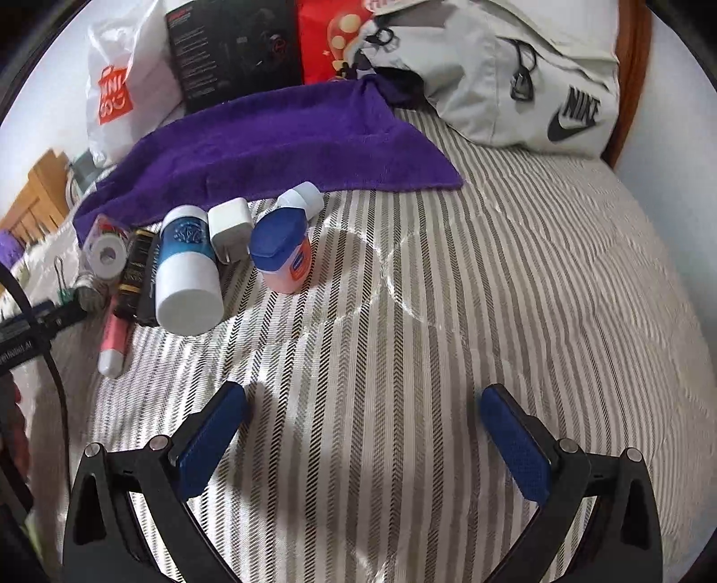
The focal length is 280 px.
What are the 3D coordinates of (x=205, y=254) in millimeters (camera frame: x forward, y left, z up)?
(121, 81, 26)

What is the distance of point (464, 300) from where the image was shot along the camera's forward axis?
132mm

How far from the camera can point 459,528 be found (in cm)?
7.7

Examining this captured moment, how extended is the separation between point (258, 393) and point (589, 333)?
178 mm

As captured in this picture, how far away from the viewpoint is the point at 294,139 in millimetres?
227

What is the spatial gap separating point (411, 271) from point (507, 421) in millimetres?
89

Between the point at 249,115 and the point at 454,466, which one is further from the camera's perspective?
the point at 249,115

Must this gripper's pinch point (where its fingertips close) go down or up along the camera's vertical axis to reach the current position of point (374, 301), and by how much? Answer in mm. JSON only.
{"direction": "up", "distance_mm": 38}

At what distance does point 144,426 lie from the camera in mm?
97

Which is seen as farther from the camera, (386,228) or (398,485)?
(386,228)

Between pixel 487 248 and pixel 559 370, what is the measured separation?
8.2 centimetres

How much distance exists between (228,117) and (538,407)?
0.426m

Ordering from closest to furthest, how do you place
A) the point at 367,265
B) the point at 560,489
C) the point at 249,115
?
the point at 560,489 < the point at 367,265 < the point at 249,115

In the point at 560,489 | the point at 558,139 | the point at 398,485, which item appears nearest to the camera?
the point at 560,489

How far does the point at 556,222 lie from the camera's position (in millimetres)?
168

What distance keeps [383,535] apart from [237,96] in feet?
1.656

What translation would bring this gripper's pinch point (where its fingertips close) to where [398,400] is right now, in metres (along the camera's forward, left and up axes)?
(-0.022, -0.013, -0.002)

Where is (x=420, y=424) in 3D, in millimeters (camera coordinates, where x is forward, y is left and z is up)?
(102, -22, -48)

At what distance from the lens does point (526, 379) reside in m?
0.109

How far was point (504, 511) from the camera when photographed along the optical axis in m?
0.078

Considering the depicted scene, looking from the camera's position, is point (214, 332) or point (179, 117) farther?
point (179, 117)

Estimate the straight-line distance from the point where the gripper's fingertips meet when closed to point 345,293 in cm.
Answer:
4.4

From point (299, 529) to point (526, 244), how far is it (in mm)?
197

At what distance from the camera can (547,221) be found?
0.550 feet

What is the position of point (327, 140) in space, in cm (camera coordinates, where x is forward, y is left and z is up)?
(15.6, 2.4, 10.8)

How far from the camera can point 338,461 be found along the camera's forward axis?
0.095m

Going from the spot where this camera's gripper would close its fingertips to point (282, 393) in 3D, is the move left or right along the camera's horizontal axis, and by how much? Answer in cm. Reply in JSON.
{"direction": "left", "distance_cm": 3.6}
